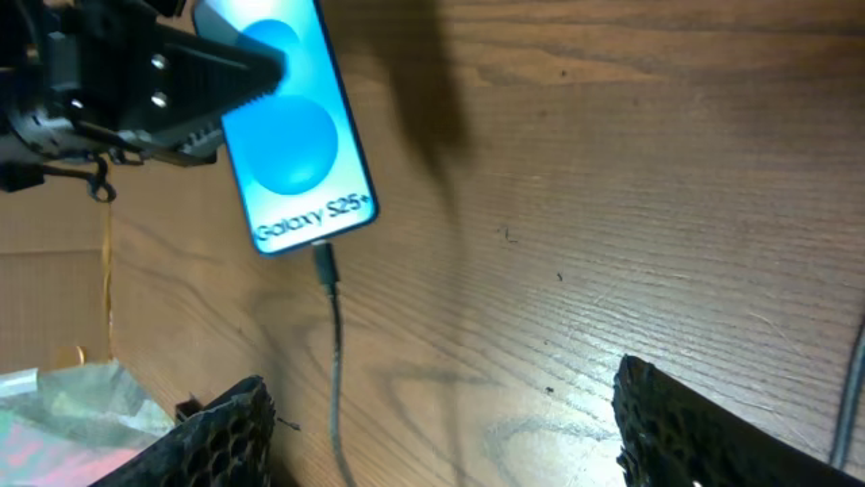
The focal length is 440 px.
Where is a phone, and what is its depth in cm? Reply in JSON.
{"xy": [295, 150], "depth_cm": 24.5}
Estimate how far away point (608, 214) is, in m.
0.23
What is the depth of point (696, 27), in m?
0.20
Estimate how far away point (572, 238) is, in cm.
23.9
